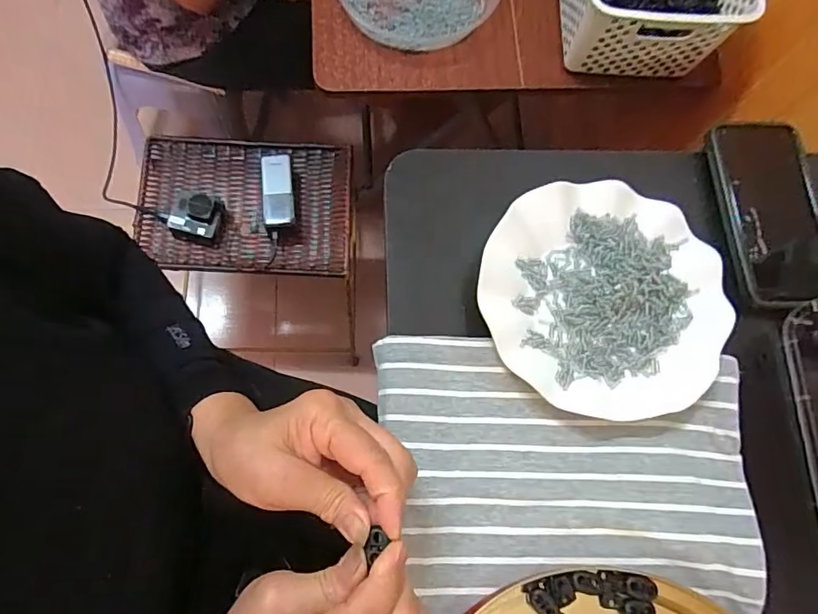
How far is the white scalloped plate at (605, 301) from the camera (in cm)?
38.4
